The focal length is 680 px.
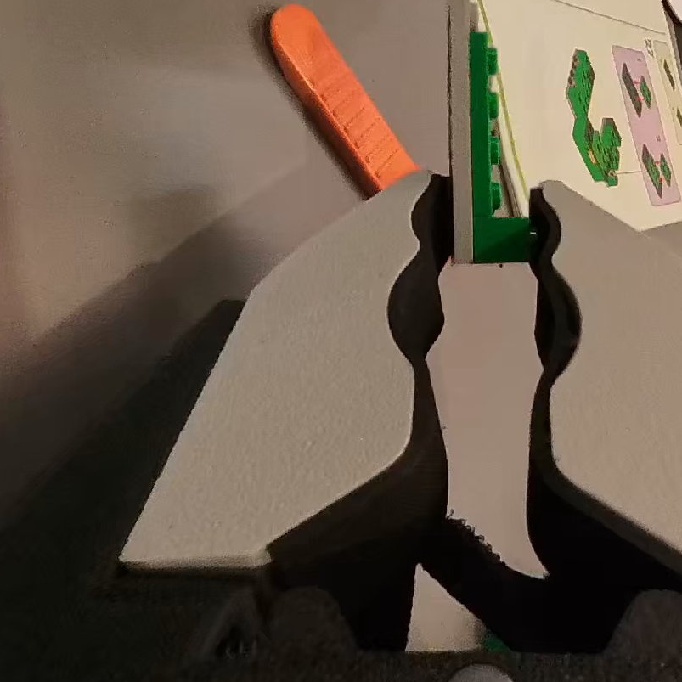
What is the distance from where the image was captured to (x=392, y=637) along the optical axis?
0.541 feet

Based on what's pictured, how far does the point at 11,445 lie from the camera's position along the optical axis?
123 mm

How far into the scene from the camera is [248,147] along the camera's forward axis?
0.152 m

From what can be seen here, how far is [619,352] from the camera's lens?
82 mm

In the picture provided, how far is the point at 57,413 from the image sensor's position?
12.6cm

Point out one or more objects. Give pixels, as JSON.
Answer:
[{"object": "grey-and-green plate assembly", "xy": [489, 128]}]

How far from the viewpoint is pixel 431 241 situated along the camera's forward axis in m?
0.113
